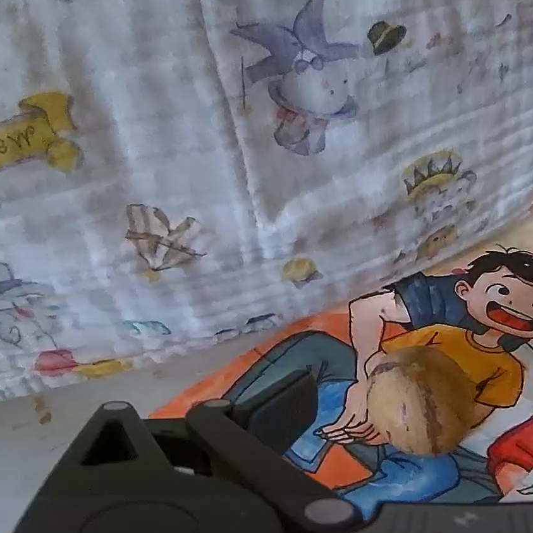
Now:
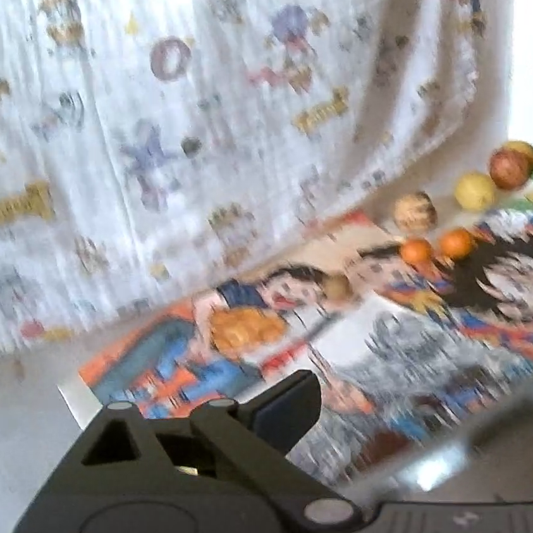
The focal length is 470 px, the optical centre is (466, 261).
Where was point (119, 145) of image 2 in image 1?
[234, 21]
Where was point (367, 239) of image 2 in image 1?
out of view
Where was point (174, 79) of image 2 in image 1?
out of view
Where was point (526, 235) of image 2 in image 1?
out of view
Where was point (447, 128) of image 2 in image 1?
out of view
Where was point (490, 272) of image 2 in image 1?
out of view
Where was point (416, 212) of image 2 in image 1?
out of view
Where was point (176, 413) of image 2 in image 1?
out of view
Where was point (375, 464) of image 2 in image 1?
out of view
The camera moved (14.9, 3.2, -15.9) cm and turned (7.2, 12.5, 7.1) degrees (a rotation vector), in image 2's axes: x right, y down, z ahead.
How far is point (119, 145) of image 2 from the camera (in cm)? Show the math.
Match in image 1: (234, 21)
Lens distortion: too large to triangulate
Depth ≈ 28.6 cm
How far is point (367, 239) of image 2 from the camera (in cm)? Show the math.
Match in image 1: out of view, so can't triangulate
Depth ≈ 55.3 cm
